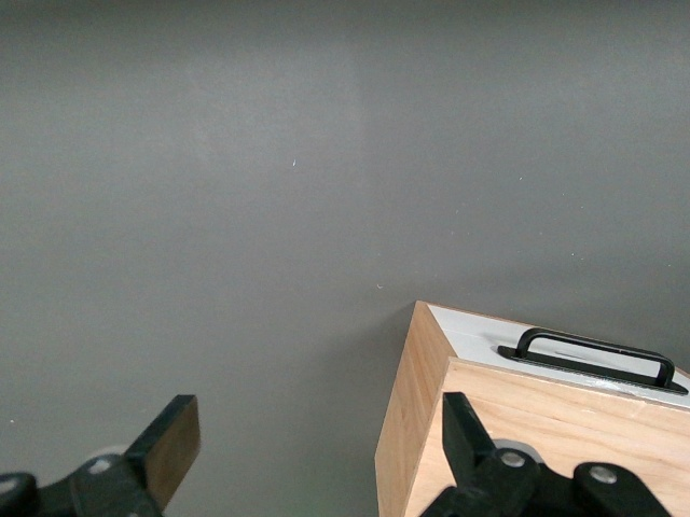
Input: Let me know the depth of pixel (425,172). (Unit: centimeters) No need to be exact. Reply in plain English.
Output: Looking through the camera, pixel (425,172) is about 56 centimeters away.
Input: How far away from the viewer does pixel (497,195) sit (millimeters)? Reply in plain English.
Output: From the lens, pixel (497,195) is about 563 millimeters away.
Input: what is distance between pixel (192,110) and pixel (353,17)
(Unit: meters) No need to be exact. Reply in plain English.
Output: The Euclidean distance from pixel (192,110) to pixel (353,17) measures 0.24 meters.
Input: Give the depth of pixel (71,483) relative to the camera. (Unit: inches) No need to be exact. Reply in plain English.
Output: Relative to the camera, pixel (71,483) sits at a depth of 4 inches.
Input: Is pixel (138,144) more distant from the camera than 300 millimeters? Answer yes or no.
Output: Yes.
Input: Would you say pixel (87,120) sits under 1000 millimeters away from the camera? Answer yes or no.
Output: Yes.
